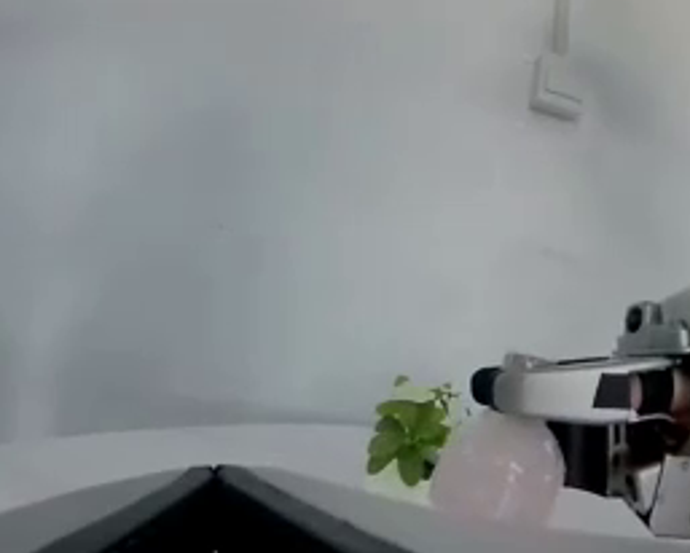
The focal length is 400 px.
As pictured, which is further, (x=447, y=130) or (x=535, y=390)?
(x=447, y=130)

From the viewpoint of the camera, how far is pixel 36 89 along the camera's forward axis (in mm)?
700

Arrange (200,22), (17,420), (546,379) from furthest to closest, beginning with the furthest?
(17,420)
(200,22)
(546,379)

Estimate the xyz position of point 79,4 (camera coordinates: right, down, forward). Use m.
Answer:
(-0.565, -0.645, 0.683)

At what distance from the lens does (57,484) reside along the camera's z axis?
27.2 centimetres

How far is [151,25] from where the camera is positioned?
686mm

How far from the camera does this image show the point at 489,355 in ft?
2.357

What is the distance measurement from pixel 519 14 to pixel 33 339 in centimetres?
121.9

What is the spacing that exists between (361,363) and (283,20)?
648mm

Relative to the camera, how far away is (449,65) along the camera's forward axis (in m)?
0.684

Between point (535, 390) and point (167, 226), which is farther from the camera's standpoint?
point (167, 226)

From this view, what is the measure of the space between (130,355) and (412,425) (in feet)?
2.017

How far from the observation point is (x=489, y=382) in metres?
0.249

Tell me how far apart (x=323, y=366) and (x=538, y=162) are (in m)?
0.514

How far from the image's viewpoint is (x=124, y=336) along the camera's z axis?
0.738 m

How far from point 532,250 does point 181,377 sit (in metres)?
0.684

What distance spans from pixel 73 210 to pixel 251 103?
17.43 inches

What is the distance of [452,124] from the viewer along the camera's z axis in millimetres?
692

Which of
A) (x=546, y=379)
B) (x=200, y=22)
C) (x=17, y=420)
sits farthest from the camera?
(x=17, y=420)

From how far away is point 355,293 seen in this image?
0.718 meters

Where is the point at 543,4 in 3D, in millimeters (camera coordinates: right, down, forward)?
(391, -485, 670)

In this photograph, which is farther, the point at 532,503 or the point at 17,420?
the point at 17,420

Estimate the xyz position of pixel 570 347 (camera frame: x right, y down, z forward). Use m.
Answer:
(0.402, 0.122, 0.715)
